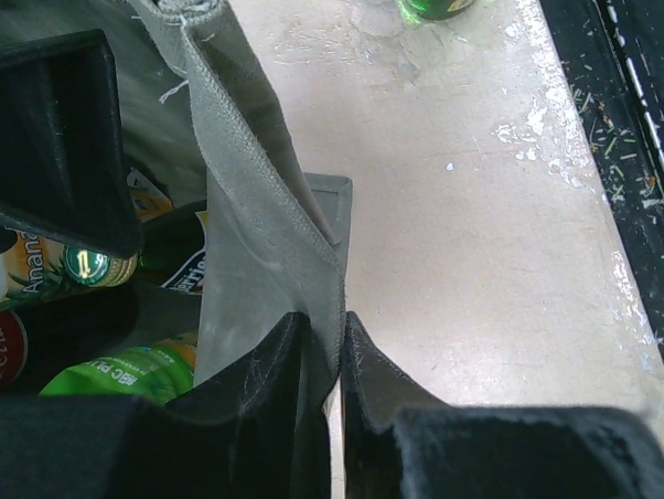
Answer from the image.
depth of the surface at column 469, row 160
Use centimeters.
Somewhere near 32.5 cm.

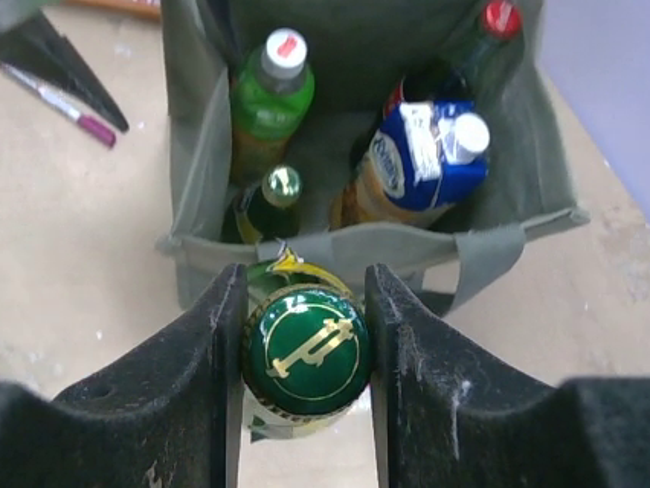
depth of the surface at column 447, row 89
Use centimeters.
Somewhere near 46.8 cm.

